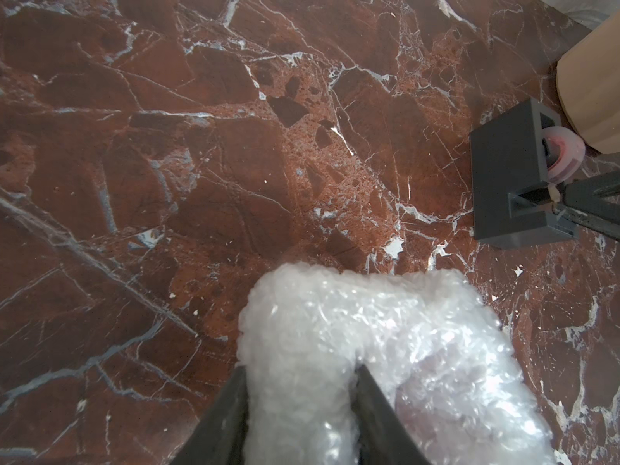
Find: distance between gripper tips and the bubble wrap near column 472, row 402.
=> The Euclidean distance from the gripper fingertips to the bubble wrap near column 472, row 402 is 7 centimetres.
